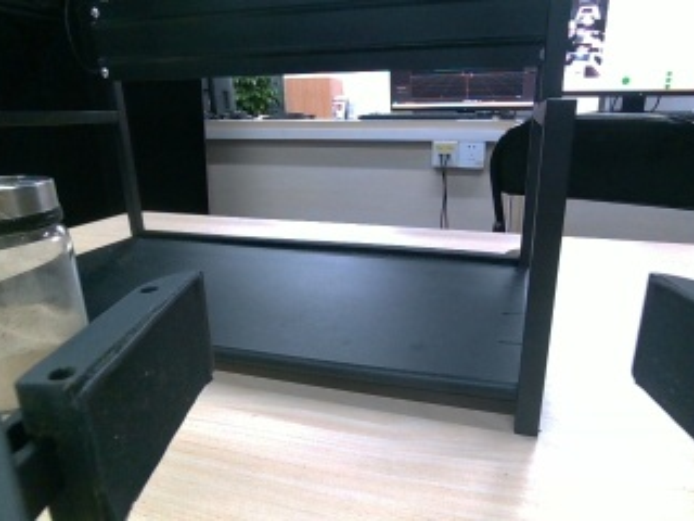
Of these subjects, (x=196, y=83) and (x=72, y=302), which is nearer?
(x=72, y=302)

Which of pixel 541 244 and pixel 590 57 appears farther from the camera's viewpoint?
pixel 590 57

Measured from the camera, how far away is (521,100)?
1.943 metres

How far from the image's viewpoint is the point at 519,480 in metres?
0.211

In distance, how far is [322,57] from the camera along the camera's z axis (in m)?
0.432

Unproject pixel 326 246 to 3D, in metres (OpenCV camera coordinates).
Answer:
(-0.022, -0.016, 0.530)

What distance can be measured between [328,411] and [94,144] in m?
2.012

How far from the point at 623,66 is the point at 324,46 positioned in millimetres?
1776

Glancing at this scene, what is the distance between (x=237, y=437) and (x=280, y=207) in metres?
1.840

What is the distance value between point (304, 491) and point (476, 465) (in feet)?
0.267

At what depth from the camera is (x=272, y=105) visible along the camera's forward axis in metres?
2.423

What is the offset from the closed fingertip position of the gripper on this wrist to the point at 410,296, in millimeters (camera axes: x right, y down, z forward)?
(38, 23, 281)

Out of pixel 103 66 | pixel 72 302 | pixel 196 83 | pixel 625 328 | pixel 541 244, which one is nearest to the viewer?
pixel 541 244

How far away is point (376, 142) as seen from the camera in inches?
71.97

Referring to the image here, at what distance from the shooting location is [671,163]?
937 millimetres

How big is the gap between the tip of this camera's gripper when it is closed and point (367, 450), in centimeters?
15.3

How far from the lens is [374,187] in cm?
188.0

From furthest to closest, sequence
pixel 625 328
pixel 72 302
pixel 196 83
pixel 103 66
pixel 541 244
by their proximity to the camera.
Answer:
1. pixel 196 83
2. pixel 103 66
3. pixel 625 328
4. pixel 72 302
5. pixel 541 244

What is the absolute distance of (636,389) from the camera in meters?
0.273

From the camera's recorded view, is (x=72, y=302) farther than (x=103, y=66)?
No

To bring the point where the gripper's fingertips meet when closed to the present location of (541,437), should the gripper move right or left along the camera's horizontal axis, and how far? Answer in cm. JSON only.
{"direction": "right", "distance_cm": 8.5}

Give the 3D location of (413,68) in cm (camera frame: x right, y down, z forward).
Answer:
(5.8, -16.7, 40.9)

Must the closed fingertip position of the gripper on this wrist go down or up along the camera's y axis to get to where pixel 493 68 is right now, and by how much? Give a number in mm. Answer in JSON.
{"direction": "up", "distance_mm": 166}

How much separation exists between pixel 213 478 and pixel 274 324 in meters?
0.138

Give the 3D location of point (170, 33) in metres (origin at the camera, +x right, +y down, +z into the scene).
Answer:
(-0.177, -0.229, 0.488)

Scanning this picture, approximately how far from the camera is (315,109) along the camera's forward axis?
241.1 centimetres

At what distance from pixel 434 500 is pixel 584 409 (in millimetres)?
113
